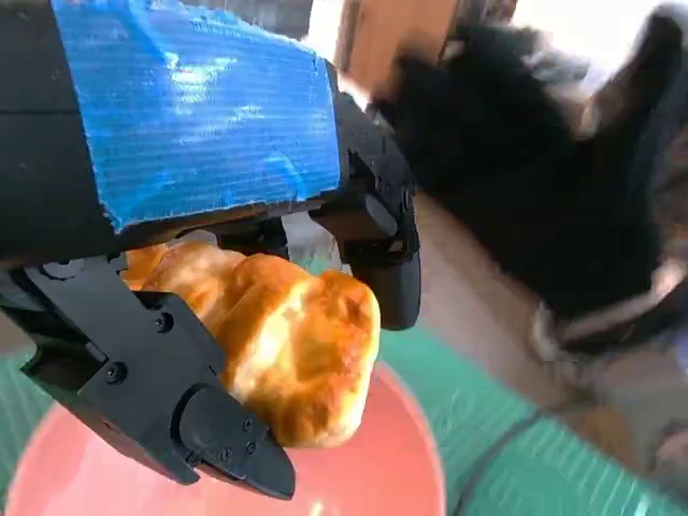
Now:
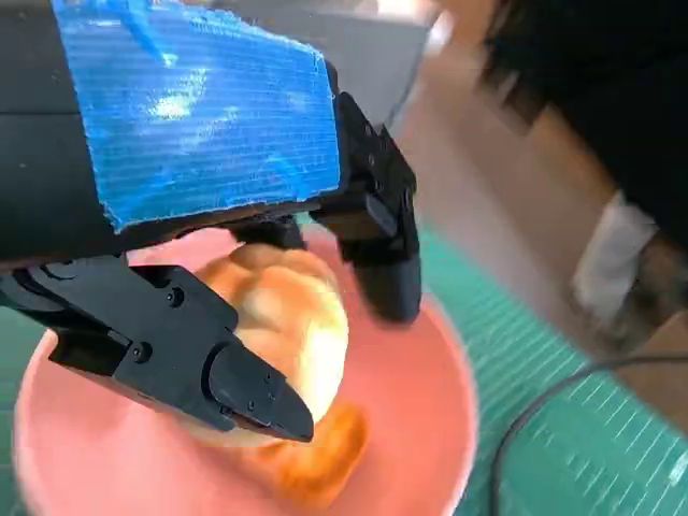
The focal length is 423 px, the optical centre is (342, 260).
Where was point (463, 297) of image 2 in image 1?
[422, 370]
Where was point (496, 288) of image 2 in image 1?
[451, 358]
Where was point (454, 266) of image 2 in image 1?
[411, 340]
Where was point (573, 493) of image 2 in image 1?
out of view
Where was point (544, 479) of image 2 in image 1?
out of view
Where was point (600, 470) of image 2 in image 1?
out of view
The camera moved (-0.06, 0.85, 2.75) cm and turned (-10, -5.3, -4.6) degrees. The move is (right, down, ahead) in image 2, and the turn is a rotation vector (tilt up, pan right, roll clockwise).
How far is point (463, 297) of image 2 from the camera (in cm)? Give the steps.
Match in image 1: (422, 370)
Lens distortion: small
Corrected for the turn = (422, 370) rotated by (10, 5.3, 4.6) degrees = (454, 303)
Shift in x = 454 - 463 = -9 px, too small to triangulate
Depth: about 38.4 cm
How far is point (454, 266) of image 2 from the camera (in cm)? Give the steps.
Match in image 1: (411, 340)
Lens distortion: small
Corrected for the turn = (411, 340) rotated by (10, 5.3, 4.6) degrees = (447, 273)
Shift in x = 447 - 454 = -7 px, too small to triangulate
Depth: about 41.6 cm
